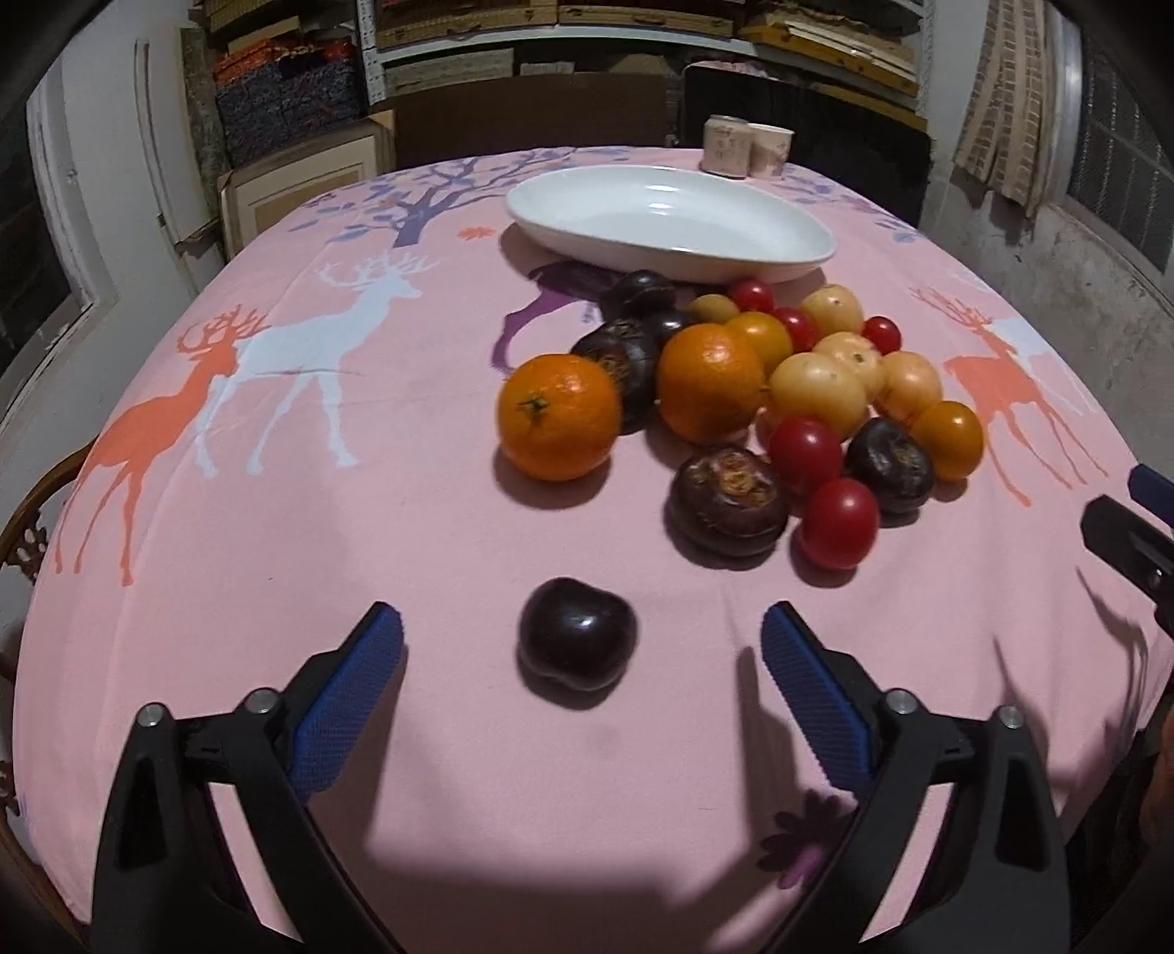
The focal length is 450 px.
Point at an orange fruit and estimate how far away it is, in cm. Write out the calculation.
Position in the image: (560, 412)
Edges: (559, 354), (559, 481)
Apparent size = 481 - 354 = 127 px
True size ≈ 4.4 cm
Distance from the camera = focal length * true size / apparent size = 450 * 4.4 / 127 = 15.6 cm
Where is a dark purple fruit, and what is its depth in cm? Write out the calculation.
Position in the image: (577, 630)
Edges: (522, 613), (630, 657)
Apparent size = sqrt((630 - 522)^2 + (657 - 613)^2) = 117 px
True size ≈ 3.0 cm
Distance from the camera = focal length * true size / apparent size = 450 * 3.0 / 117 = 11.5 cm
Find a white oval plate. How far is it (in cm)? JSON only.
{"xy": [679, 223], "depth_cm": 33.2}
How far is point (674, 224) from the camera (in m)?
0.330
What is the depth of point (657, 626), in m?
0.131
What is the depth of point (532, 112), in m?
0.993
